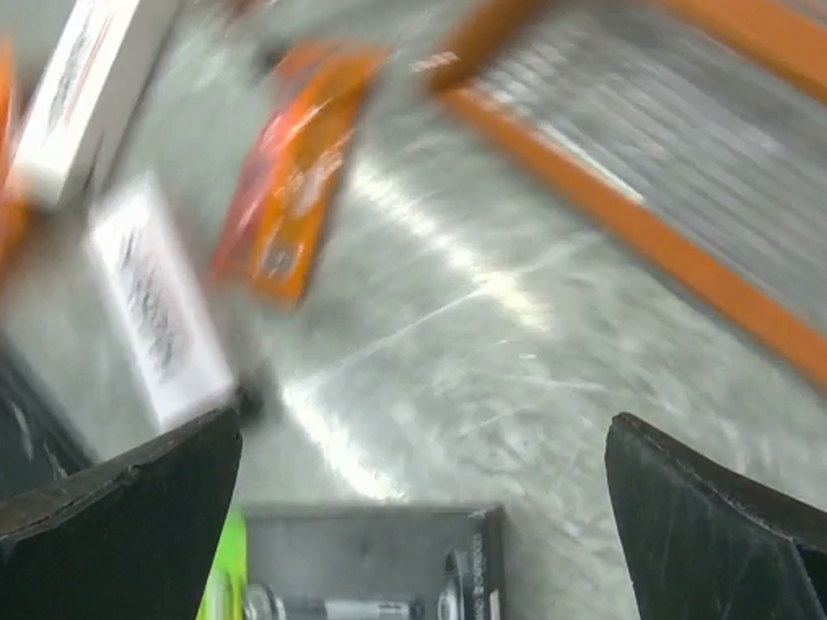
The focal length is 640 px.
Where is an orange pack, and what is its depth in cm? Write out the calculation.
Pixel: (292, 166)
Opposite edges: (253, 289), (335, 45)
Span in pixels = √((335 - 253)² + (289 - 45)²) = 257 px
Actual span ≈ 18.0 cm
Depth = focal length × actual span / span in pixels = 640 × 18.0 / 257 = 44.8 cm
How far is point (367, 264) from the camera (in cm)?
41.5
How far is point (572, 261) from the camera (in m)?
0.384
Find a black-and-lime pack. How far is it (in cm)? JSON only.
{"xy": [339, 606], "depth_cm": 32.7}
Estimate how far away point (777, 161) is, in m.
0.365
